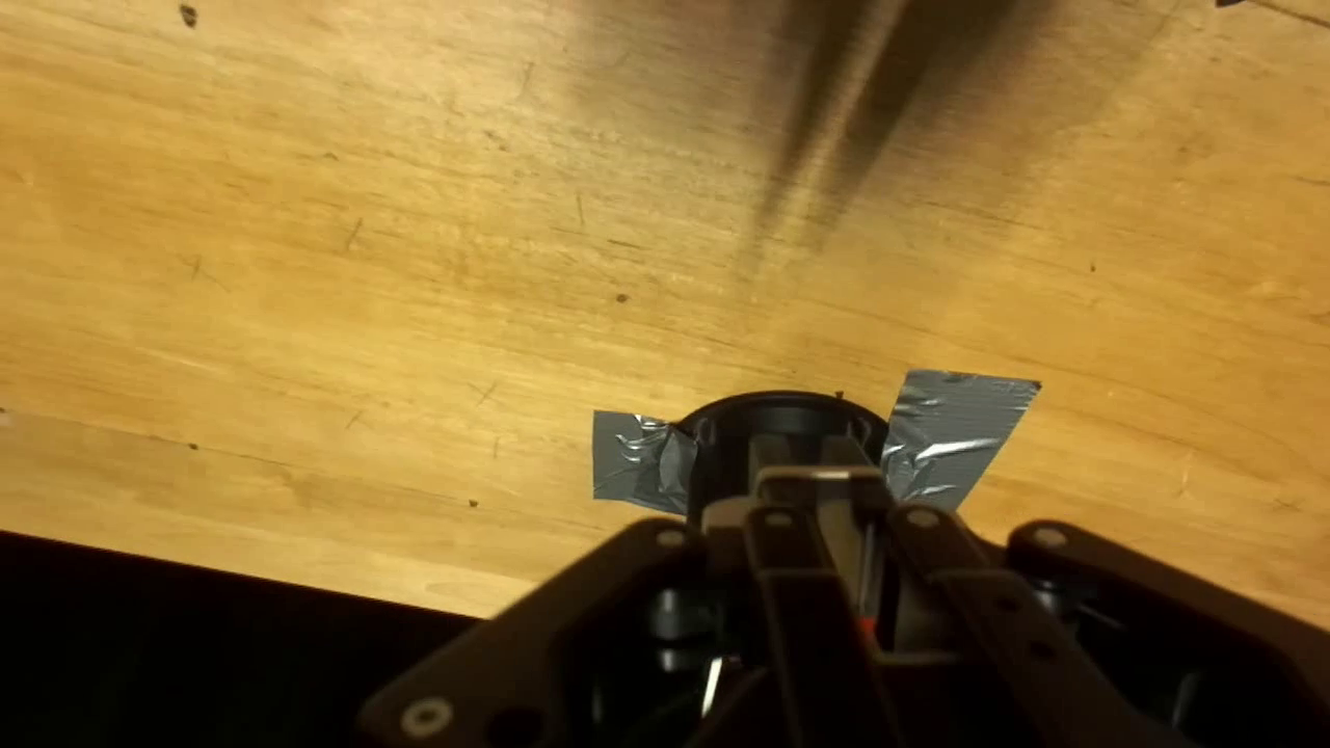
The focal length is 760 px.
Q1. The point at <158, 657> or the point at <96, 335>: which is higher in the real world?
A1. The point at <158, 657>

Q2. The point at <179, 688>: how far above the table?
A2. Approximately 42 millimetres

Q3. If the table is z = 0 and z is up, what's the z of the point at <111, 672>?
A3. Approximately 37 millimetres

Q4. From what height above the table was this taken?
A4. Approximately 191 millimetres

